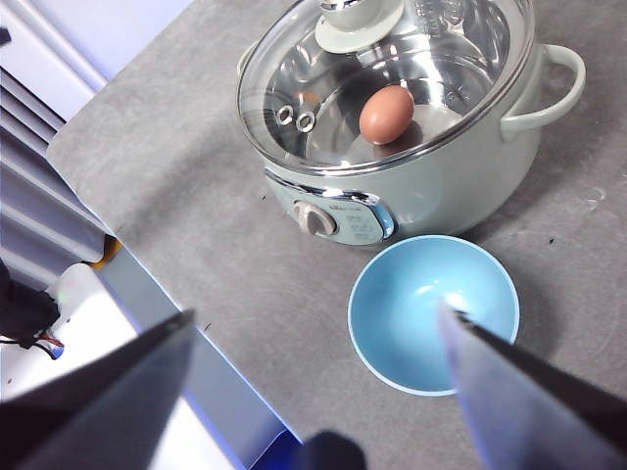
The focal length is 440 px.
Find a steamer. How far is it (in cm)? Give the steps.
Location: (460, 186)
Edges: (242, 123), (549, 123)
Size in pixels = 549 − 242 = 307 px
Real size ≈ 23.2 cm
Depth = focal length × real size / size in pixels = 440 × 23.2 / 307 = 33.3 cm
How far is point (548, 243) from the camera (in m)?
0.36
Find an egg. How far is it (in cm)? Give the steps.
Location: (385, 115)
Edges: (364, 137), (409, 92)
Size in pixels = √((409 − 364)² + (137 − 92)²) = 64 px
Real size ≈ 5.5 cm
Depth = focal length × real size / size in pixels = 440 × 5.5 / 64 = 37.8 cm
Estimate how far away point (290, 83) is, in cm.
41.8
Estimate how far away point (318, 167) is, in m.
0.32
